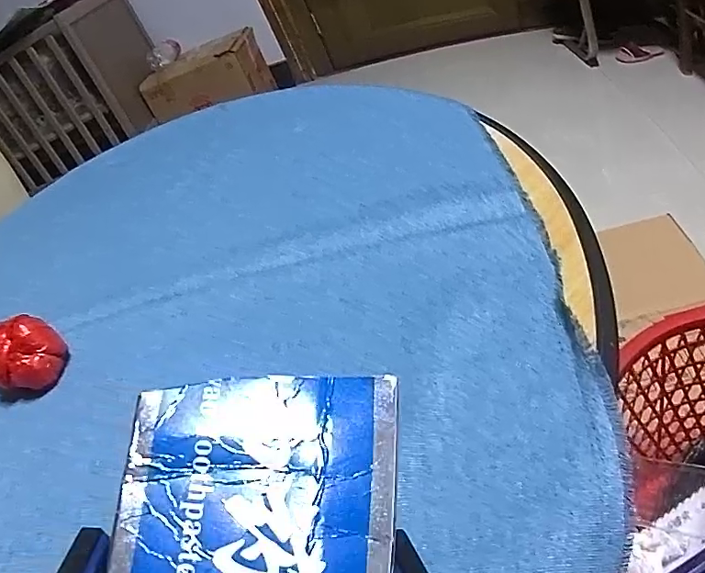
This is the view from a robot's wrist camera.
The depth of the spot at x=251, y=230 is 445 mm.
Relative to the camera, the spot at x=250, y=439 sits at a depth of 97 mm.
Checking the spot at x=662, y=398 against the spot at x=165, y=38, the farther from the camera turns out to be the spot at x=165, y=38.
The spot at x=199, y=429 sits 98 mm from the camera.
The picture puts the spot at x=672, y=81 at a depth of 1761 mm.
